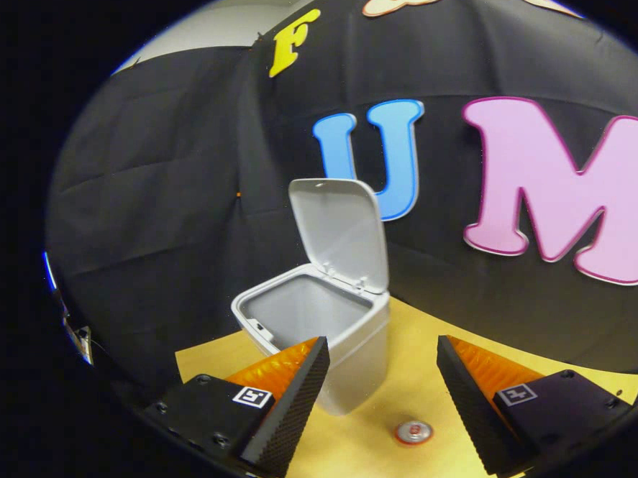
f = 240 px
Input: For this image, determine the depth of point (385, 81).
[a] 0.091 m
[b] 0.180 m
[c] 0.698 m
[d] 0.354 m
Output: d
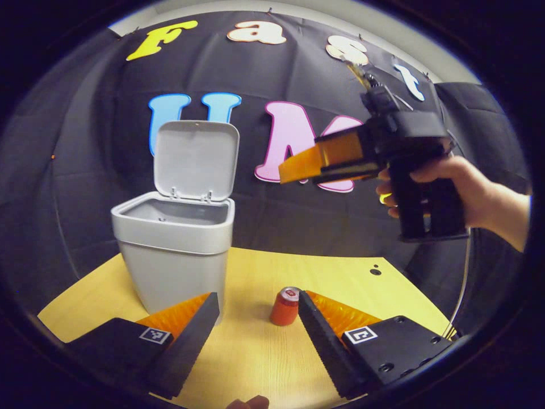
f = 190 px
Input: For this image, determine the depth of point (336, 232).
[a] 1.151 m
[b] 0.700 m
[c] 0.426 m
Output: b
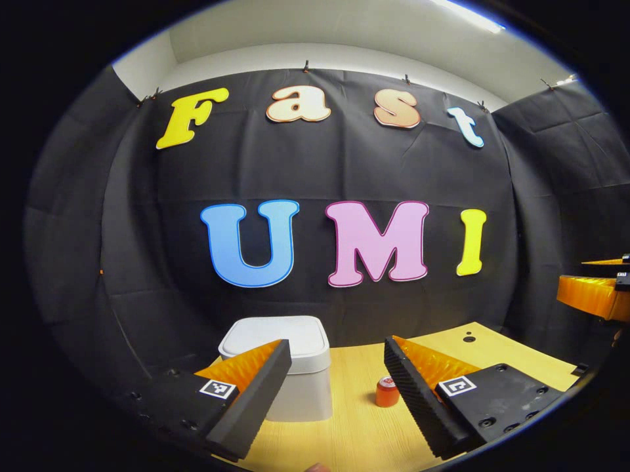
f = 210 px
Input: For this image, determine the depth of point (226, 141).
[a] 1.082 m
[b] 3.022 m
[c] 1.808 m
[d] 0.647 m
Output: d
